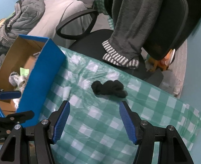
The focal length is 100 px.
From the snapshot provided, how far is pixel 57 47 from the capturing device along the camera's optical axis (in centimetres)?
26.6

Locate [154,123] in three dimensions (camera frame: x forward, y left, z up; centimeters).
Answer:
(23.6, -15.9, -12.1)

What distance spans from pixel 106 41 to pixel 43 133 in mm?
591

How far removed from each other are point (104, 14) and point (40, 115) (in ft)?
5.131

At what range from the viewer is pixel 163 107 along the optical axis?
0.800 ft

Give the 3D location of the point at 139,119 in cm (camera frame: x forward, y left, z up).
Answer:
(8.7, -3.8, -3.7)

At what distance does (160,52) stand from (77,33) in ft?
3.337

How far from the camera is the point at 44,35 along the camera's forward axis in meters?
0.748

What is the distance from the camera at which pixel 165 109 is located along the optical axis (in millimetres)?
242

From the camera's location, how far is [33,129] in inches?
2.67

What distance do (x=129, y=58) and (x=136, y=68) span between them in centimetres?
6.6

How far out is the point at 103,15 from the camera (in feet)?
4.212

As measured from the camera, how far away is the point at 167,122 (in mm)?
230

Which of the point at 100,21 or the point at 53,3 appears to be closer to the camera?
the point at 53,3

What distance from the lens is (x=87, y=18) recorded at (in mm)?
1059

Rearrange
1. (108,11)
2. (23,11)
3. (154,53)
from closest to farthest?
(154,53) < (108,11) < (23,11)

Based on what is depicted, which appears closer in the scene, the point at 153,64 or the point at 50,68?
the point at 50,68
